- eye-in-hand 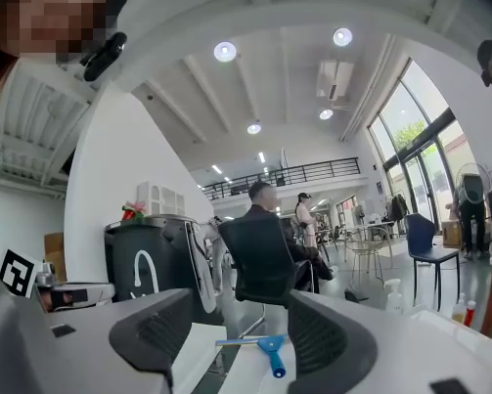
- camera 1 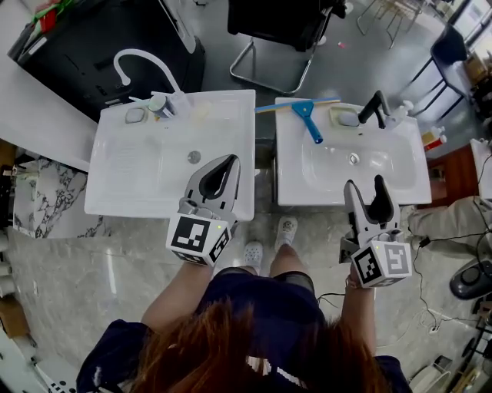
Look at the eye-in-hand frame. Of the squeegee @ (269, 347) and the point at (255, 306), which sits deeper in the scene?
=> point at (255, 306)
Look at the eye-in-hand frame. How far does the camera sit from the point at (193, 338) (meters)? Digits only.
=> 0.38
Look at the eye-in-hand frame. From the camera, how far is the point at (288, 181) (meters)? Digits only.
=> 6.53
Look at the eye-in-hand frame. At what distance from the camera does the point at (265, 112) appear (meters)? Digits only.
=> 6.18
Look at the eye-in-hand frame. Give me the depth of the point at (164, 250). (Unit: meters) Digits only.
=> 0.81
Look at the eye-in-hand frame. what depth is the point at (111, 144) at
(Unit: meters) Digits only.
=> 1.56
